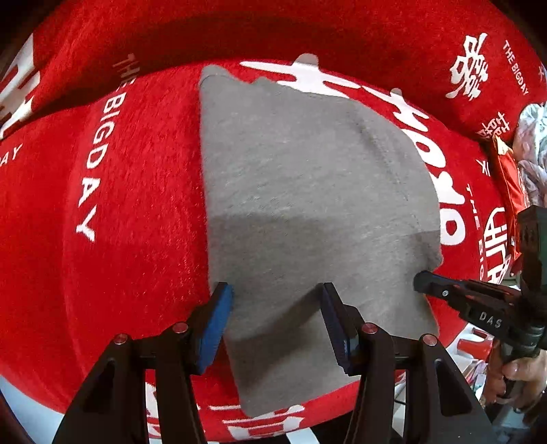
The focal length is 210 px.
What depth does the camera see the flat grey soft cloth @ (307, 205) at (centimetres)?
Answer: About 14.0 centimetres from the camera.
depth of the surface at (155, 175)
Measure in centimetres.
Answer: Roughly 16.9 centimetres from the viewpoint.
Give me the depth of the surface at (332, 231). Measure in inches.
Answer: That's 5.6 inches.
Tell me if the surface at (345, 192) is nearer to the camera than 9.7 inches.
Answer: Yes
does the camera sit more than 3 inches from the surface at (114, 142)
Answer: Yes
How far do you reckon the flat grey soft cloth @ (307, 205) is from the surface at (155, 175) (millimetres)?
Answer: Roughly 140 millimetres.
